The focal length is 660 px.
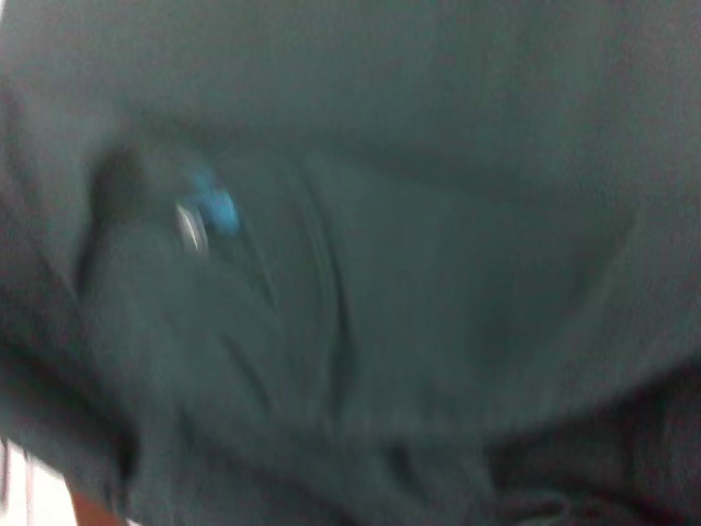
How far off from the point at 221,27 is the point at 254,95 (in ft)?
0.157

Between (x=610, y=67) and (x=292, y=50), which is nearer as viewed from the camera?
(x=610, y=67)

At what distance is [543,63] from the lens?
0.233 metres

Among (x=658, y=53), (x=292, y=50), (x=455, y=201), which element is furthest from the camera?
(x=292, y=50)

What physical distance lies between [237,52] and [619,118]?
0.621ft

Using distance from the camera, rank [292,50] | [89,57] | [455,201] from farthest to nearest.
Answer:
[89,57], [292,50], [455,201]

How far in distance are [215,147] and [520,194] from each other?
0.160 meters

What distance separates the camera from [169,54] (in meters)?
0.359

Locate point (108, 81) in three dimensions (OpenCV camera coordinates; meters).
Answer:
(-0.145, -0.106, 0.390)

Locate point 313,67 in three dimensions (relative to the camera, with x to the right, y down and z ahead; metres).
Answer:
(-0.019, -0.088, 0.296)

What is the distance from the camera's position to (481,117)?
24.4 centimetres

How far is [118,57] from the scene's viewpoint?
388 millimetres

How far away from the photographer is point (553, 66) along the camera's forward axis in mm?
231

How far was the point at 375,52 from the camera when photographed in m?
0.276

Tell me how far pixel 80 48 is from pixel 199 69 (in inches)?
4.69

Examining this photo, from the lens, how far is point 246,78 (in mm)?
321

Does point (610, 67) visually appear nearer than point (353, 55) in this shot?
Yes

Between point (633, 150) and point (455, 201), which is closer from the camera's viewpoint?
point (633, 150)

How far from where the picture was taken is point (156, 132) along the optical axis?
355 millimetres

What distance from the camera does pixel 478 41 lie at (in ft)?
0.811

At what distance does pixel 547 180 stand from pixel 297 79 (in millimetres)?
128

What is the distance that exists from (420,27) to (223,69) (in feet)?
0.374

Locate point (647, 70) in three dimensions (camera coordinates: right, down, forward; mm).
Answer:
(93, -62, 215)
